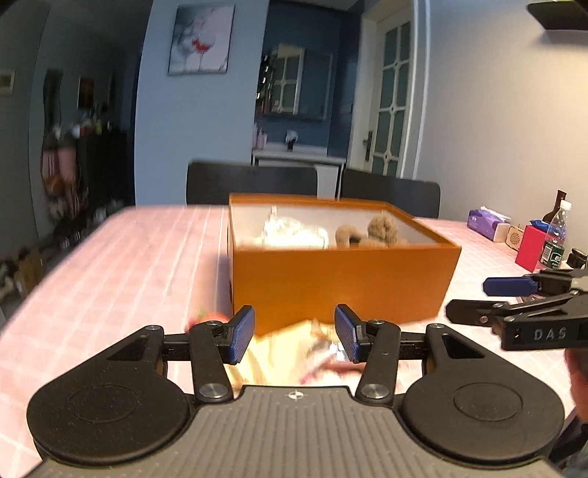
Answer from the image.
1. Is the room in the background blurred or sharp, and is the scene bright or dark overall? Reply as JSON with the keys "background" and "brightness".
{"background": "blurred", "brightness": "bright"}
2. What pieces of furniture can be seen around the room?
A table and dark chairs
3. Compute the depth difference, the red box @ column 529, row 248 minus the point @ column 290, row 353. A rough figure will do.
312 mm
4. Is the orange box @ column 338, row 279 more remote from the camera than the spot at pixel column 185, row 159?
no
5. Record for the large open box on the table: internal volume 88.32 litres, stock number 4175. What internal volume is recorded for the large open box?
88.32 litres
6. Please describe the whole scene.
A black gripper reaches over a table with a pale pink striped covering, where a large open box holds white and brown soft-looking items. More items lie in front of the box, and small boxes and bottles stand on the right. Behind the table are dark chairs, a blue wall with a picture, and a white door with glass panes.
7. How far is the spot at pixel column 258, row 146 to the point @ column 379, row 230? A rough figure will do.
2160 mm
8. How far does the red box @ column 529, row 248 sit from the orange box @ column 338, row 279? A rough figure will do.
662 mm
